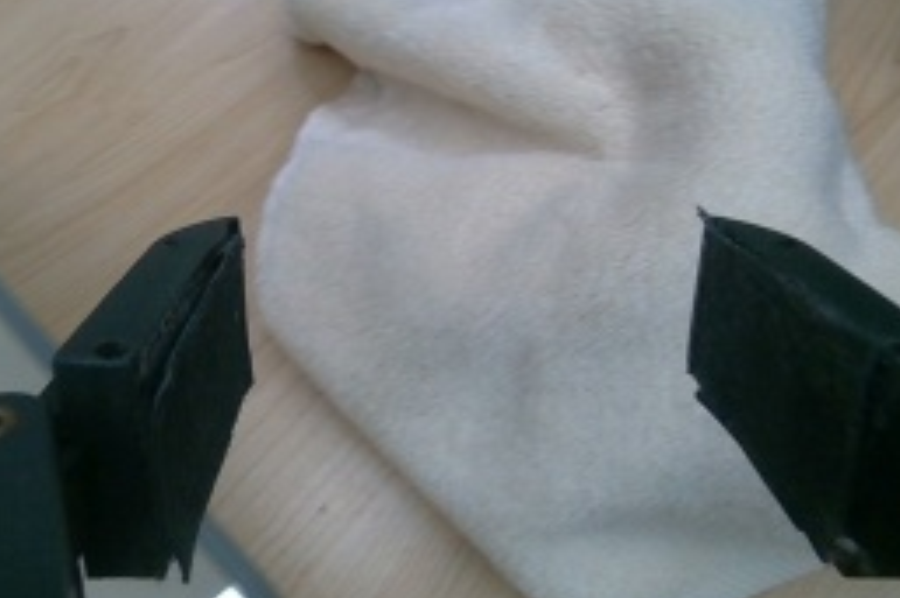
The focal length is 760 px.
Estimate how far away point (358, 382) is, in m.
0.252
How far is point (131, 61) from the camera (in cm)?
33.9
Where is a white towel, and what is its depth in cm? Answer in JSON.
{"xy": [586, 96], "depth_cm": 25.3}
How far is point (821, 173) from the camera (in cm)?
23.5
